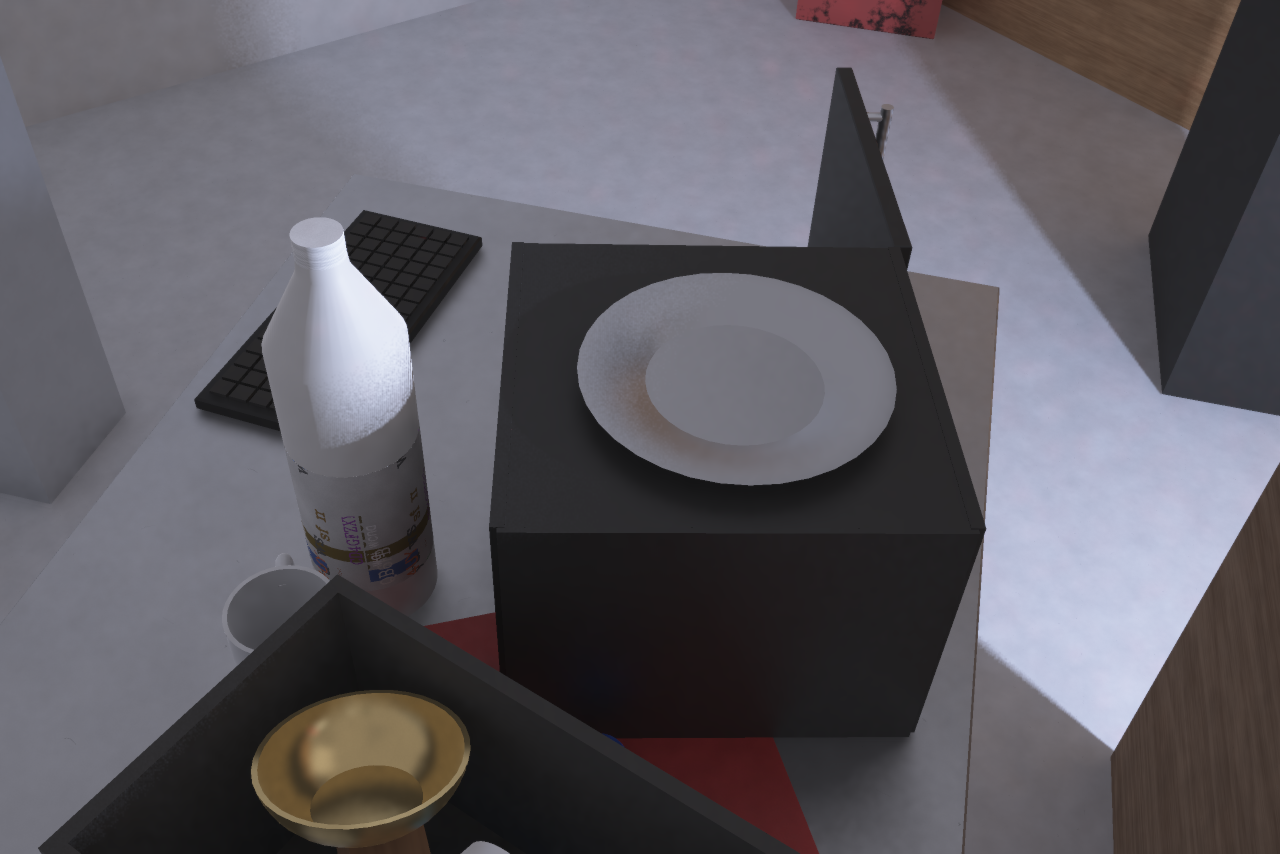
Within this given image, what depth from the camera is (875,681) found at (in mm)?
779

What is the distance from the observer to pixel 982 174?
2.732 metres

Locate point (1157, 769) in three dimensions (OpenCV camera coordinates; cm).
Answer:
(62.1, 41.1, 146.4)

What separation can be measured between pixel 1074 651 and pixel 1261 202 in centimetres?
77.5

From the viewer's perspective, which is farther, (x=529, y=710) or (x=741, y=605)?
(x=741, y=605)

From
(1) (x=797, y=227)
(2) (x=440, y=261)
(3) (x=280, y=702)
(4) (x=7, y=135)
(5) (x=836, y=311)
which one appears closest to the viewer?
(3) (x=280, y=702)

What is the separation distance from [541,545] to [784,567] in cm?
13.9

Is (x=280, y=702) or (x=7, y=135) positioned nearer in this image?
(x=280, y=702)

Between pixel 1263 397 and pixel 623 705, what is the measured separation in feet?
5.864

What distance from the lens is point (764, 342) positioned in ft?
2.584

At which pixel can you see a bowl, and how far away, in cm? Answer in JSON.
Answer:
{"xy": [361, 767], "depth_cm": 66.5}

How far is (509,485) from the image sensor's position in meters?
0.694

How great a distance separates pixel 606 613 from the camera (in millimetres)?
722

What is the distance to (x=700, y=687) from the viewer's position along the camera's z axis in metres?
0.778

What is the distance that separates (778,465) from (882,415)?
0.255 ft

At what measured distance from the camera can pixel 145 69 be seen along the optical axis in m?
2.820

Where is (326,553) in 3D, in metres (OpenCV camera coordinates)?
(-0.214, 0.086, 0.830)

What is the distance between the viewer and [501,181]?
2.641m
